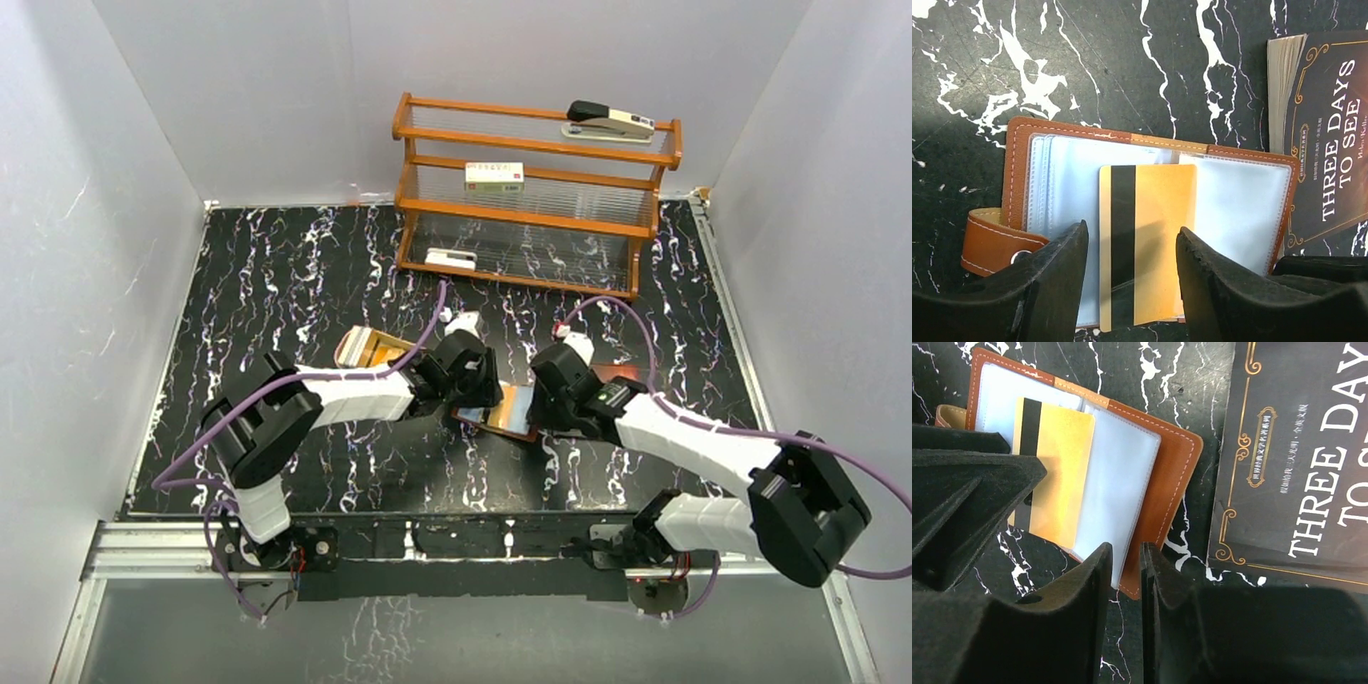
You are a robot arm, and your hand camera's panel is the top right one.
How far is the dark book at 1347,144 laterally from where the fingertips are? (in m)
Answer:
From here, 0.158 m right.
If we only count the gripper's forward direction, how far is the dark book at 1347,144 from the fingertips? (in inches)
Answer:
The dark book at 1347,144 is 3.7 in ahead.
